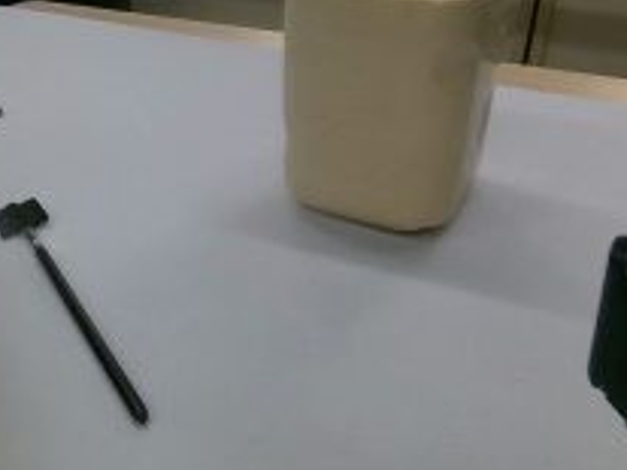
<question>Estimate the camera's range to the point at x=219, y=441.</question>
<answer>8.5 in</answer>
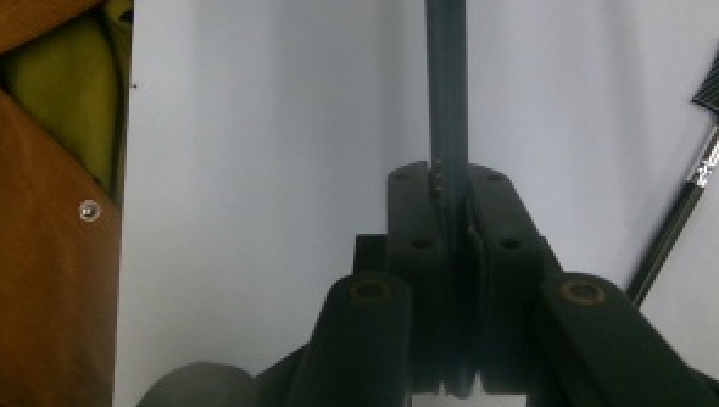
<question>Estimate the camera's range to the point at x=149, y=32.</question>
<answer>8.0 in</answer>
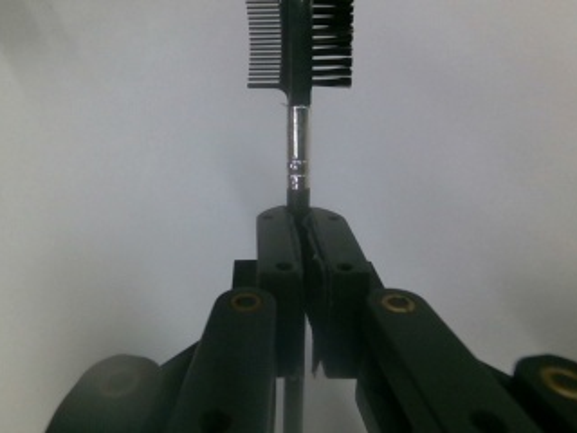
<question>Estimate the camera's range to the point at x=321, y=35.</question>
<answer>3.1 in</answer>
